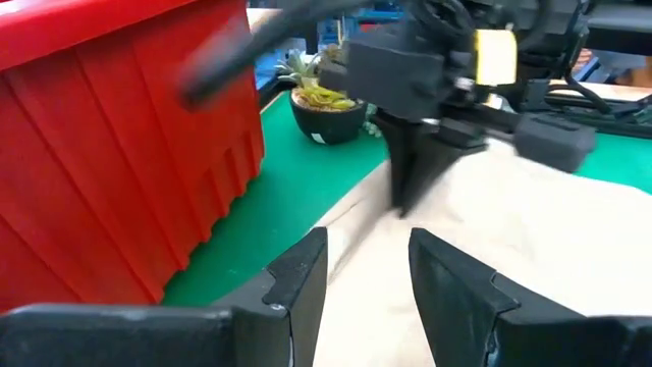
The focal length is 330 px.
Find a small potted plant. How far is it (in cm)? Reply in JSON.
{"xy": [329, 115], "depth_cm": 39.5}
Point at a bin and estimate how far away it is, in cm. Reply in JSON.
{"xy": [127, 169], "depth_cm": 20.0}
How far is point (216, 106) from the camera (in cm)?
26.9
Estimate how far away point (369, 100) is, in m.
0.224
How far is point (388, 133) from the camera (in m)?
0.264
